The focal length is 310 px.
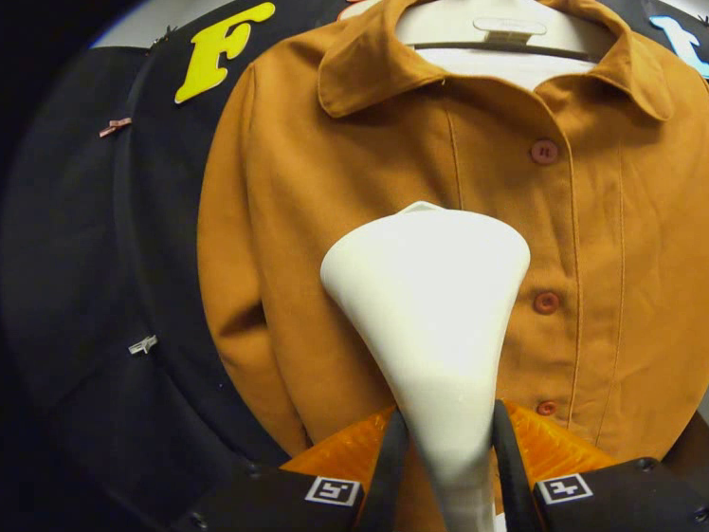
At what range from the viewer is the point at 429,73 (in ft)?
0.397

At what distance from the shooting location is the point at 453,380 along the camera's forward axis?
112mm

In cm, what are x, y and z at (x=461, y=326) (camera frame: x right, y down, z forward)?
(4.3, 2.9, 12.0)

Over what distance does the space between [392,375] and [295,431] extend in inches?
5.72

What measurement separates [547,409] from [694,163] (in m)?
0.231

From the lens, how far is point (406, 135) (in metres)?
0.147

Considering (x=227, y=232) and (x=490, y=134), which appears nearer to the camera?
(x=490, y=134)

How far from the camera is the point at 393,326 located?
128mm

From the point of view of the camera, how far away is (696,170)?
0.100m

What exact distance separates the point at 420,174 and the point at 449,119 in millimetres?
36

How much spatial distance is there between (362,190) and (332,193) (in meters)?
0.017

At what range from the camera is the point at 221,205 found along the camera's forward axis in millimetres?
186

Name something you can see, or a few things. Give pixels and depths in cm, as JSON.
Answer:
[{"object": "garment steamer", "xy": [429, 301], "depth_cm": 12.6}, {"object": "jacket", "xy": [369, 167], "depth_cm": 15.8}]

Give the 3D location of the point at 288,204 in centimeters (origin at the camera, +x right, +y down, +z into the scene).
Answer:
(-3.8, -3.8, 16.8)

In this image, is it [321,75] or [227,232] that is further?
[227,232]

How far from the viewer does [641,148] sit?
0.112 m

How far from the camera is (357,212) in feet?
0.534
